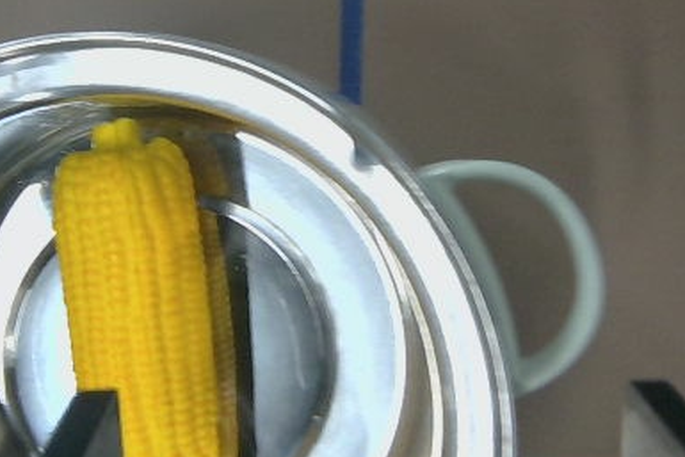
[INFO] fingertip-to-corn at pixel (x=137, y=272) lateral offset (centimetres; positive means left): +7.0
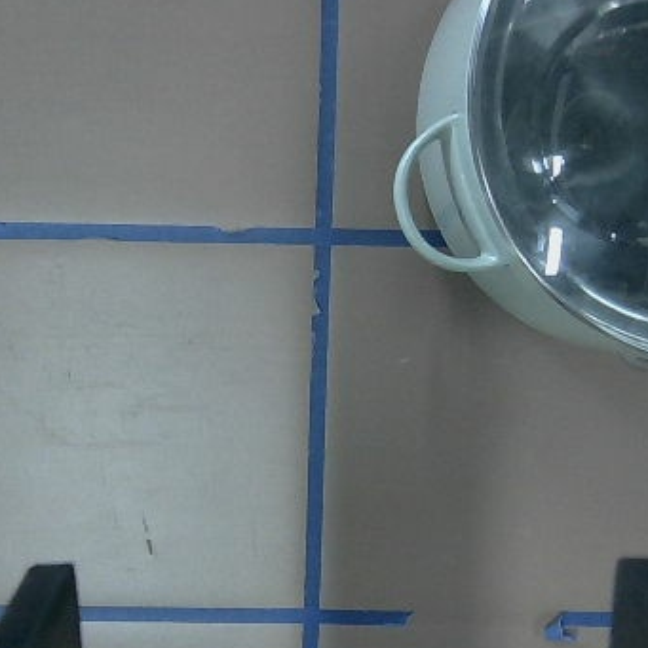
[INFO] fingertip-to-pot at pixel (x=641, y=149) lateral offset (centimetres; positive means left): -16.0
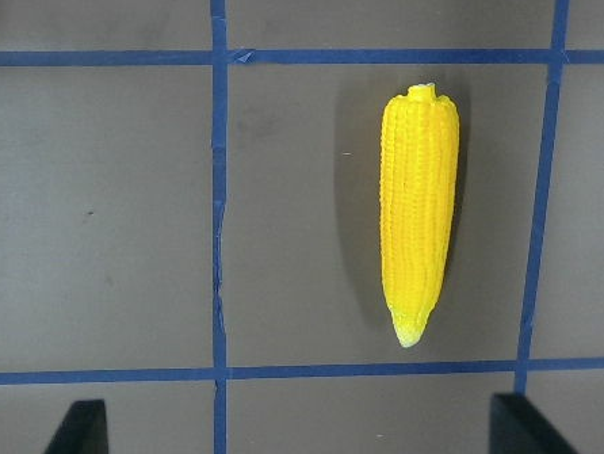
[INFO] fingertip-to-corn at pixel (x=421, y=121) lateral offset (centimetres; use signs: + is left): -9.7
